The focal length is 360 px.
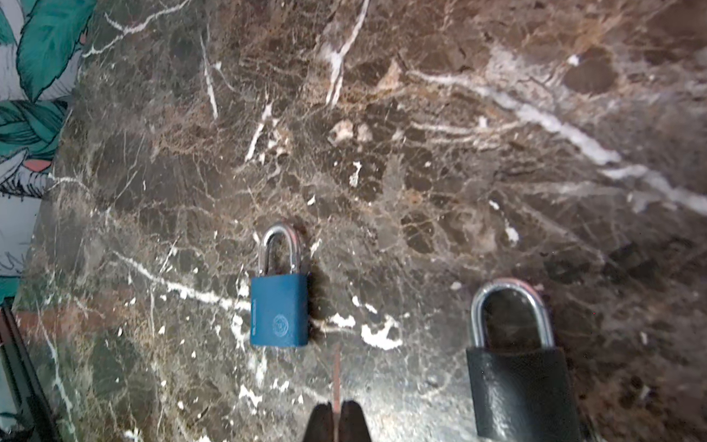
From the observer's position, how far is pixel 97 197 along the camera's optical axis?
37.7 cm

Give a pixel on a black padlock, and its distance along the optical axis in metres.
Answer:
(519,395), 0.125 metres

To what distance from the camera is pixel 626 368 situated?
0.398 feet

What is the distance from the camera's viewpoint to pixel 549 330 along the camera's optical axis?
128 millimetres

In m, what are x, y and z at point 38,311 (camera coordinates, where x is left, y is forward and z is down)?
(0.395, 0.432, 0.106)

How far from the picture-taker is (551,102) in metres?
0.14

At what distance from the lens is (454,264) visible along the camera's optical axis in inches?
6.13

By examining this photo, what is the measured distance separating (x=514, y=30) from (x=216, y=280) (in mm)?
215

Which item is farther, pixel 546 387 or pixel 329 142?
pixel 329 142

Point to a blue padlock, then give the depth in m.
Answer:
[278, 311], 0.188 m

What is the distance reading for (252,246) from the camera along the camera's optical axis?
0.23 metres

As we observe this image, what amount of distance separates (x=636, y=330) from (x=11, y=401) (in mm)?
623

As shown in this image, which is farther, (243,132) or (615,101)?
(243,132)

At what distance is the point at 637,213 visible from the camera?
12.5cm

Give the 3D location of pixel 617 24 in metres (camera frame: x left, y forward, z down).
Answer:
(-0.094, 0.135, -0.066)

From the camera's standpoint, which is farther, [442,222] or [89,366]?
[89,366]

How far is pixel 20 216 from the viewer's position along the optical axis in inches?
20.03

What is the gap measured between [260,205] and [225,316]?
0.07 meters

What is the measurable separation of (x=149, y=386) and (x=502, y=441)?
0.837 ft
